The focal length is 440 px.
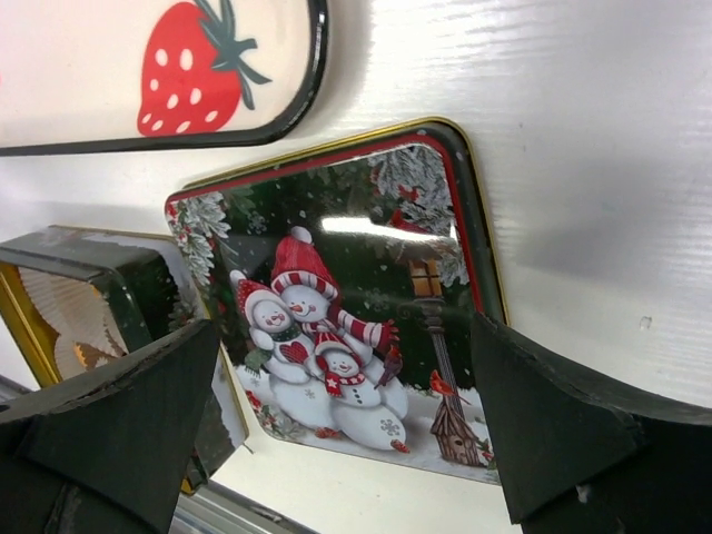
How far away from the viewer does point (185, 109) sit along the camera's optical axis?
0.690 ft

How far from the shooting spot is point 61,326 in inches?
12.92

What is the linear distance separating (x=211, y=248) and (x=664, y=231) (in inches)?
7.74

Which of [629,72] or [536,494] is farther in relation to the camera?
[629,72]

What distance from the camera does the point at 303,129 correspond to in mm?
187

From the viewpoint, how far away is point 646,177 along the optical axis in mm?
133

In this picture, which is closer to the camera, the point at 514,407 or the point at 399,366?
the point at 514,407

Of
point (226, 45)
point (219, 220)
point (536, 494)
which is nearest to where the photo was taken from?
point (536, 494)

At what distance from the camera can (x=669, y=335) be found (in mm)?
149

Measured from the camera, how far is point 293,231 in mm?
197

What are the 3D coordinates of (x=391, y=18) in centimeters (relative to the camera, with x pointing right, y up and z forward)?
(1.1, 8.7, 15.0)

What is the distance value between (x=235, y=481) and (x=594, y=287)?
0.346 metres

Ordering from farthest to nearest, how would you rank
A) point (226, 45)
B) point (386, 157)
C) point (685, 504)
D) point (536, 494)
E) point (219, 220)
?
point (219, 220) > point (226, 45) > point (386, 157) > point (536, 494) > point (685, 504)

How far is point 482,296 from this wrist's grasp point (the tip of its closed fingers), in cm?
5.5

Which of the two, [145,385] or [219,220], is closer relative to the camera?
[145,385]

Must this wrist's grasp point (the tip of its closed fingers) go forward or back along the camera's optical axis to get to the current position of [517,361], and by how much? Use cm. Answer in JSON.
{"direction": "back", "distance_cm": 4.4}

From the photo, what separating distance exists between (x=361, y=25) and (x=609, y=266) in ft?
0.397

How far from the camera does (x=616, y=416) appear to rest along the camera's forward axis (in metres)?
0.066

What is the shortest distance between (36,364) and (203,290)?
19.6 centimetres

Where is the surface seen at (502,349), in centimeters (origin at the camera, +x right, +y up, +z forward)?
(3.8, -2.1, 11.7)

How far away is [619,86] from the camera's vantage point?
0.414ft

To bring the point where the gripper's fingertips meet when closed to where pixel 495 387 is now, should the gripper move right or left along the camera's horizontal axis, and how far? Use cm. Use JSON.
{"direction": "right", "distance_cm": 4.4}

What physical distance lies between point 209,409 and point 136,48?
0.215 metres

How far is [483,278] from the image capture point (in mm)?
163

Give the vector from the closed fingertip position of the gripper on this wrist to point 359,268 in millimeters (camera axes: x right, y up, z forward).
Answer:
(6, 20, 38)

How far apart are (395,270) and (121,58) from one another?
0.178 m

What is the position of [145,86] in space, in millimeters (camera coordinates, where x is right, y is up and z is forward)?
(-108, 93, 221)
